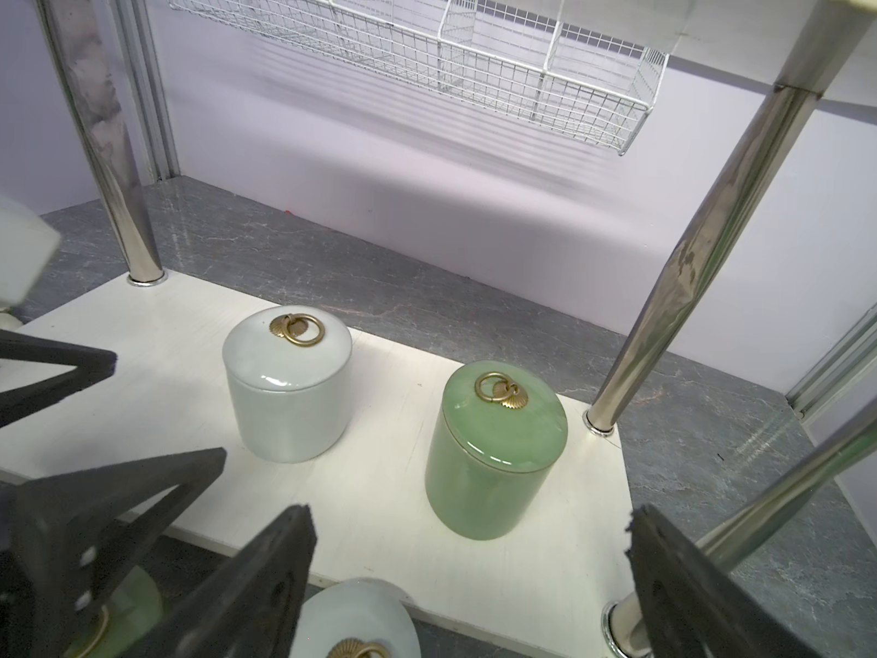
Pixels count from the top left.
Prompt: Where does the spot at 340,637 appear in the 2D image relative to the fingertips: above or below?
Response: Below

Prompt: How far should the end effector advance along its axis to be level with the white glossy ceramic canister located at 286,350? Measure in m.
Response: 0.128 m

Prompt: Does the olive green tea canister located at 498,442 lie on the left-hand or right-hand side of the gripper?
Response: Right

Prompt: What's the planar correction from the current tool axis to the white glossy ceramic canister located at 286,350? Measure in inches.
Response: 4.4 in left, then 1.1 in down

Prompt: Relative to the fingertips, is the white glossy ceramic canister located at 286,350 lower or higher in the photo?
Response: Higher

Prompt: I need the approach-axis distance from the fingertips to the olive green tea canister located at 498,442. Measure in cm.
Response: 9.4 cm

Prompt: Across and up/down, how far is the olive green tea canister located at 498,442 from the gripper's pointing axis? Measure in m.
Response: 0.017 m right, then 0.061 m down

